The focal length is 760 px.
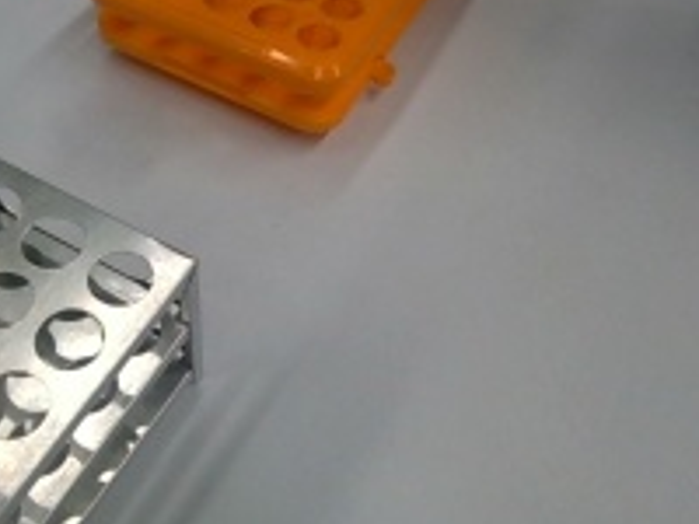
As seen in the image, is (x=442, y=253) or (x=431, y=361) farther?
(x=442, y=253)

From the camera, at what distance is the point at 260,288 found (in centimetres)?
30.3

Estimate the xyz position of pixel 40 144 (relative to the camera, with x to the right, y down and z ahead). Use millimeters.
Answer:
(-137, -52, 327)

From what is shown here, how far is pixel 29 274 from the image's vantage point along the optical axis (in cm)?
20.6

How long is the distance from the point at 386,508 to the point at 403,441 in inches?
1.01

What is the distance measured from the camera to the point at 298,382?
282mm

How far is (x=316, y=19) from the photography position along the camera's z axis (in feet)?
1.059

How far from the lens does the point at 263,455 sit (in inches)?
10.39

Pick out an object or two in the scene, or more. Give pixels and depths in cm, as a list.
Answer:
- metal rack (40, 323): 19.9 cm

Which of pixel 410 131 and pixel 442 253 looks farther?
pixel 410 131

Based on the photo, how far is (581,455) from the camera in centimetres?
28.3

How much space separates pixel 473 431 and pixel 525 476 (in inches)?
0.94

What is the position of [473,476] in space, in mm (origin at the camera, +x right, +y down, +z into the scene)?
(44, 77, 272)

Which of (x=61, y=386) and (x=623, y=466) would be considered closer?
(x=61, y=386)

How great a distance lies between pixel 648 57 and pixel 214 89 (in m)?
0.226

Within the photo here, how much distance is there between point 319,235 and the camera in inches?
12.66

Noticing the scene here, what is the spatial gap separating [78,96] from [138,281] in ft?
0.548

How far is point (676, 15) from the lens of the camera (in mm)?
435
